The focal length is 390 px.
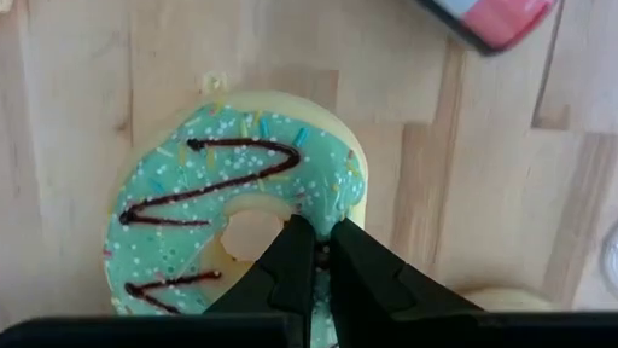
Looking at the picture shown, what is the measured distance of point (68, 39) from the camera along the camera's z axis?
15.4 cm

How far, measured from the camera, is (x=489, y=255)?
193 mm

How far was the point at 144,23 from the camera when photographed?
0.507 feet

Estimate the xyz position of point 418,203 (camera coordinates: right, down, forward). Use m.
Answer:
(0.050, 0.013, 0.183)

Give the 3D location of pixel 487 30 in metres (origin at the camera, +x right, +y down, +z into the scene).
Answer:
(0.060, -0.049, 0.135)

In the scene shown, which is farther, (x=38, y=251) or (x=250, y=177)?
(x=38, y=251)

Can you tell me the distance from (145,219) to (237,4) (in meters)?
0.099

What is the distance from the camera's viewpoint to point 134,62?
0.520 feet

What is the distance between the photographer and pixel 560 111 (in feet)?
0.572

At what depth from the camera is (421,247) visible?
19.0 centimetres

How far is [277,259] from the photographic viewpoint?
7.7cm

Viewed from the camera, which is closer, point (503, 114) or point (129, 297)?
point (129, 297)

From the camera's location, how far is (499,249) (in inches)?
7.57

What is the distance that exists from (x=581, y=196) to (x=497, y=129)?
0.176ft

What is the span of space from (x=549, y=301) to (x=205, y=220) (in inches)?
7.34

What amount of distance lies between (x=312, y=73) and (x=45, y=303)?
0.172m

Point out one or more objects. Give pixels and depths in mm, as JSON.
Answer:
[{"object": "mint-frosted donut", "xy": [207, 196], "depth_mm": 96}]

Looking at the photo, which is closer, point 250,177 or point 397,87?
point 250,177
